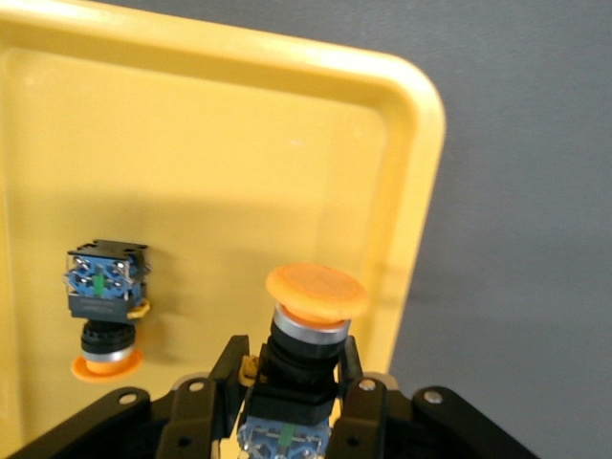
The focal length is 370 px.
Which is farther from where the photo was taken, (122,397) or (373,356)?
(373,356)

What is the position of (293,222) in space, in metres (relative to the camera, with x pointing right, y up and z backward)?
(-0.009, 0.005, -0.226)

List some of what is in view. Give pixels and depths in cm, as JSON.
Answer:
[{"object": "yellow tray", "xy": [411, 142], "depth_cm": 19.4}, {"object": "yellow-capped button", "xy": [310, 325], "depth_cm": 13.3}]

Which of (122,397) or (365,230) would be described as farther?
(365,230)

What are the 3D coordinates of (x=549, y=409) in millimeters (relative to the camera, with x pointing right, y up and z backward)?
(176, -131, -268)

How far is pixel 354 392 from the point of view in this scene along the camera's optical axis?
0.113 metres

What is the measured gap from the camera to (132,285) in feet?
0.691

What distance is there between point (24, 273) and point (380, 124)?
0.782 ft

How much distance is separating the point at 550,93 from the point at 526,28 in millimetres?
38

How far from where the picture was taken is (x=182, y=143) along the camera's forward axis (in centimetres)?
21.3

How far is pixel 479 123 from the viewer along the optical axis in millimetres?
213

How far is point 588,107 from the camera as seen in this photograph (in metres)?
0.212

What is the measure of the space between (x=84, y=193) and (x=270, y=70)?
0.133 meters

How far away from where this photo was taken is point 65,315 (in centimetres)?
24.0

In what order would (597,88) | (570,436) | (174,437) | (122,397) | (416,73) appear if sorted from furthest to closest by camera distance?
1. (570,436)
2. (597,88)
3. (416,73)
4. (122,397)
5. (174,437)

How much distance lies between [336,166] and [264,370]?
124 mm

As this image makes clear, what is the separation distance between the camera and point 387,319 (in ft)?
0.714

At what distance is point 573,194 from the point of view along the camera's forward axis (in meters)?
0.226
